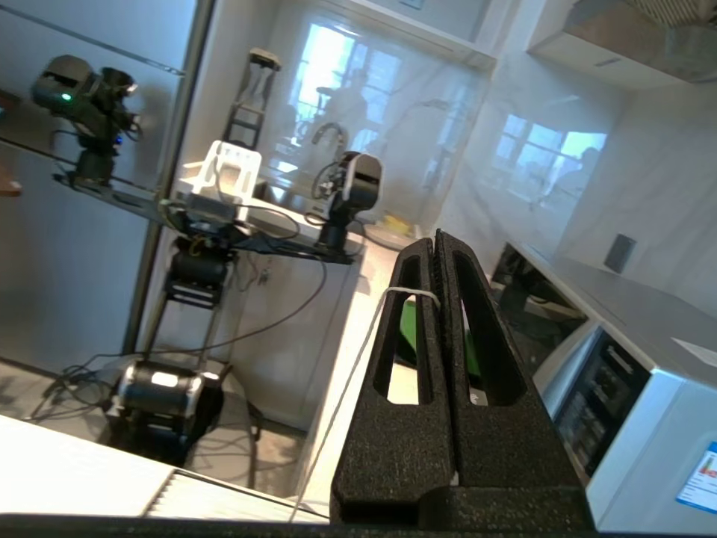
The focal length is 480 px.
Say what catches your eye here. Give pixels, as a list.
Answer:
- thin white string (409, 289)

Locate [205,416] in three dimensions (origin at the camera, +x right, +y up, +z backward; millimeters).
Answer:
(-447, -438, -1468)

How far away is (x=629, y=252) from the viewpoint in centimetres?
109.5

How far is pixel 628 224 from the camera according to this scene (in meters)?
1.14

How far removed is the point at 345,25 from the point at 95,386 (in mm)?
1479

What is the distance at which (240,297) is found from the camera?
5.019 ft

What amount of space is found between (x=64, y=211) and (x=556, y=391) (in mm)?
1550

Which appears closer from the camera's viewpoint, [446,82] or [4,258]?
[4,258]

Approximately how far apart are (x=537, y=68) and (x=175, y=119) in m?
1.08

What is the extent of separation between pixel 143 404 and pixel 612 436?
112.5 centimetres

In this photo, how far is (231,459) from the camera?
146.2 centimetres

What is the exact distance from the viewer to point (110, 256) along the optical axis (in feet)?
5.15

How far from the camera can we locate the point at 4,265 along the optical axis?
1613 millimetres

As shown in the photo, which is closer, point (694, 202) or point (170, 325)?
point (694, 202)

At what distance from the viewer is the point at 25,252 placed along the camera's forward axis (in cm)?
159.0

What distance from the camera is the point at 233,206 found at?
1.19 metres

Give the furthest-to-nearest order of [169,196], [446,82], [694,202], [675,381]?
[446,82] → [169,196] → [694,202] → [675,381]

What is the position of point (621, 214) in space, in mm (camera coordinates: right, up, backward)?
(676, 139, -1186)
